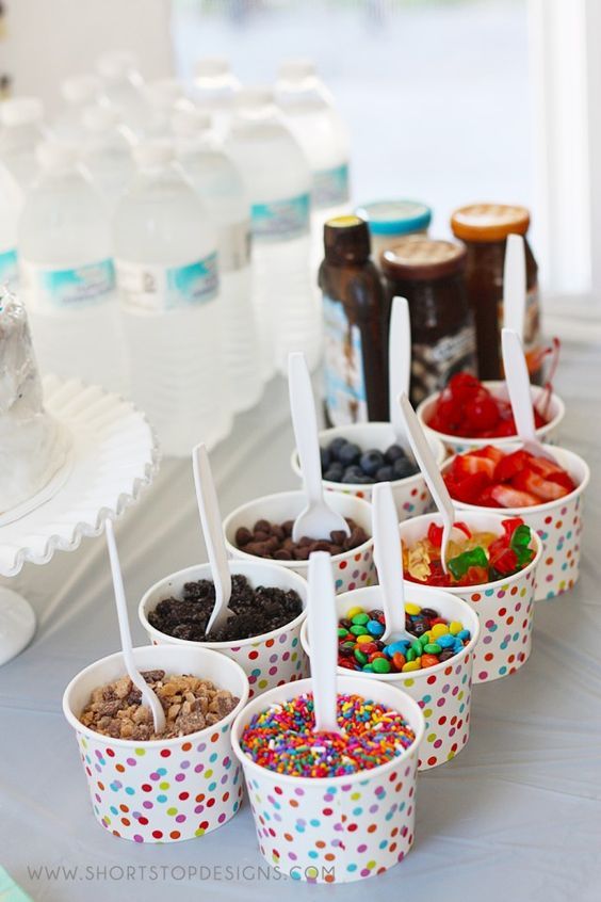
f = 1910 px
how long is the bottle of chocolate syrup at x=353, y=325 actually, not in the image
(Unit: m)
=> Looks like 0.140 m.
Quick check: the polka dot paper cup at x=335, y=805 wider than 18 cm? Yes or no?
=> no
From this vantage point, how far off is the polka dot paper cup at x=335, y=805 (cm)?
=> 91.2 cm, roughly.
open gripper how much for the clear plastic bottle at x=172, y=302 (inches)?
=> About 2.6 in across.
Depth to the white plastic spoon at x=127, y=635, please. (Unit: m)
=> Roughly 0.974 m from the viewpoint.
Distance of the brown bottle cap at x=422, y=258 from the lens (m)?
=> Depth: 1.302 m.
